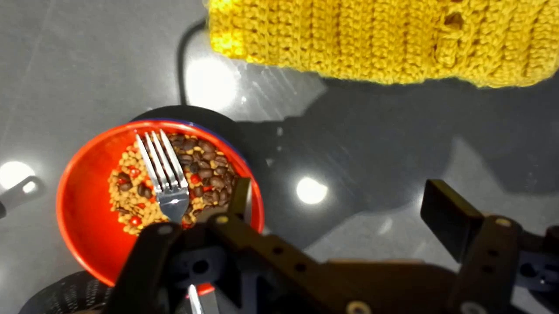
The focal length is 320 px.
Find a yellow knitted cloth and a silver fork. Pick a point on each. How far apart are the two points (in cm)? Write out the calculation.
Yellow knitted cloth: pixel (387, 42), depth ≈ 23.0 cm
Silver fork: pixel (167, 178), depth ≈ 25.1 cm
Difference in the image plane ≈ 19.2 cm
Depth difference = 25.1 - 23.0 = 2.1 cm
Total distance = √(difference in the image plane² + depth difference²) = √(19.2² + 2.1²) = 19.3 cm
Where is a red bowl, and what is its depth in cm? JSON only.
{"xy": [99, 244], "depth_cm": 24.9}
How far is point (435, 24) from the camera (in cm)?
23.7
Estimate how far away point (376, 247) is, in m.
0.30
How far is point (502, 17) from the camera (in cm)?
22.5
